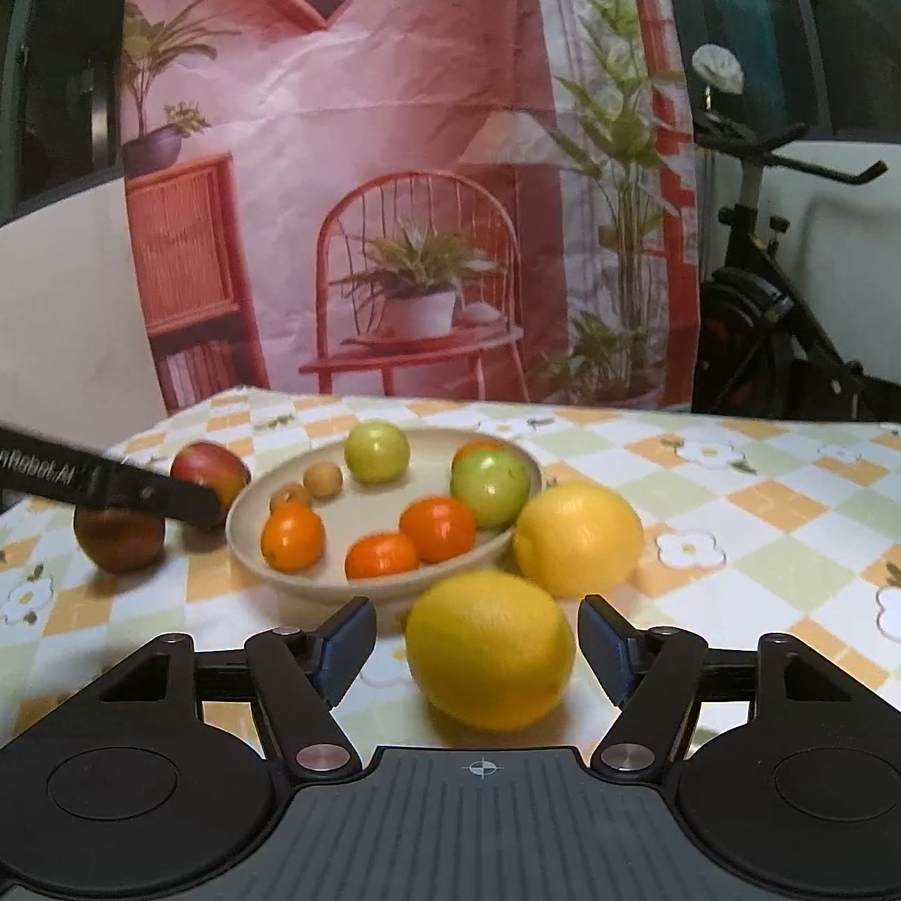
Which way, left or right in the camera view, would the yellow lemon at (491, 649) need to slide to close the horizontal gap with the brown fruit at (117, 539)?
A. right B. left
B.
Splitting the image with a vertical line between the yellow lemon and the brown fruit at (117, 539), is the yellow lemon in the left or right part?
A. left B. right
B.
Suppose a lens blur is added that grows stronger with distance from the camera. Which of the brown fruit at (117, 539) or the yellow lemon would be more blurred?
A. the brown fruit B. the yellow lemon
A.
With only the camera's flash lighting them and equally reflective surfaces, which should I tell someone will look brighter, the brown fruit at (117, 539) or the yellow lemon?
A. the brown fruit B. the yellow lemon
B.
